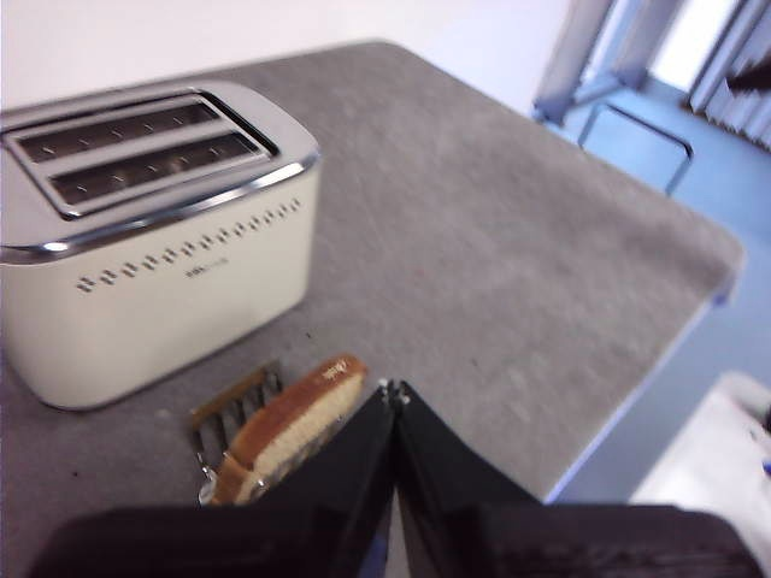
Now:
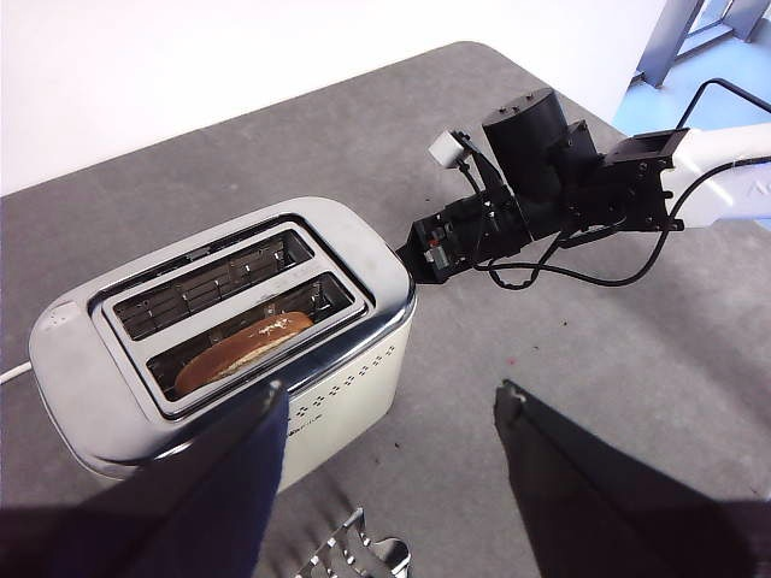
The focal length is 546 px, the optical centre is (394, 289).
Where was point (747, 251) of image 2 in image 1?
[628, 195]
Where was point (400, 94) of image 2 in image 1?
[315, 72]
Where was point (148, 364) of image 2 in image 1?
[49, 179]
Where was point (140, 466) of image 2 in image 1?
[32, 252]
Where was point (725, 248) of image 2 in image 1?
[609, 193]
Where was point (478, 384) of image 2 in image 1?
[389, 289]
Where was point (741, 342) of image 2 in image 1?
[625, 260]
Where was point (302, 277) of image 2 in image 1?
[206, 132]
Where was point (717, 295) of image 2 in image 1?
[603, 226]
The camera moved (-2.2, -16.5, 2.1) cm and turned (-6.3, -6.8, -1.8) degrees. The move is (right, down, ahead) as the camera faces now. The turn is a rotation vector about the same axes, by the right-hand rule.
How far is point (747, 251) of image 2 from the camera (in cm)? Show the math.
In image 1: (628, 195)
Lens distortion: small
With the camera's turn undone = (628, 195) rotated by (6.3, 6.8, 1.8) degrees = (721, 133)
Parallax in y = 133 − 251 = -118 px
Pixels from centre = 133 − 289 = -156 px
Depth = (focal length × move down − pixels from centre × move ahead) ÷ parallax = (546 × (-16.5) − (-156) × 2.1) ÷ (-118) = (-9009 − (-327.6)) ÷ (-118) = -8681.4 ÷ (-118) = 73.6 cm
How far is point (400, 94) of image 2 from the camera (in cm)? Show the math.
In image 1: (315, 72)
Lens distortion: small
With the camera's turn undone = (315, 72) rotated by (6.3, 6.8, 1.8) degrees = (386, 0)
Parallax in y = 0 − 94 = -94 px
Pixels from centre = 0 − 289 = -289 px
Depth = (focal length × move down − pixels from centre × move ahead) ÷ parallax = (546 × (-16.5) − (-289) × 2.1) ÷ (-94) = (-9009 − (-606.9)) ÷ (-94) = -8402.1 ÷ (-94) = 89.4 cm
